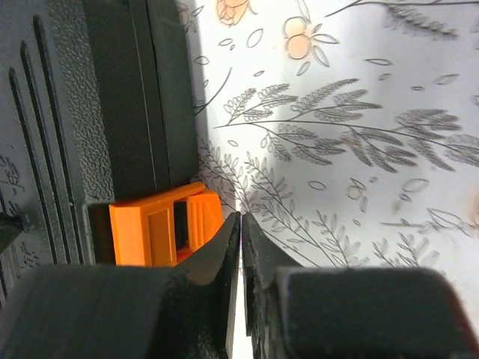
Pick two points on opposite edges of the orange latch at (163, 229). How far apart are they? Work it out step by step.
True span ≈ 5.0 cm
Endpoints: (114, 242), (222, 214)
Apparent span = √((222 − 114)² + (242 − 214)²) = 112 px
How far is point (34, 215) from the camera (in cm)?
13.5
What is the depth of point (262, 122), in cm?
14.1
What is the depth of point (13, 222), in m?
0.14
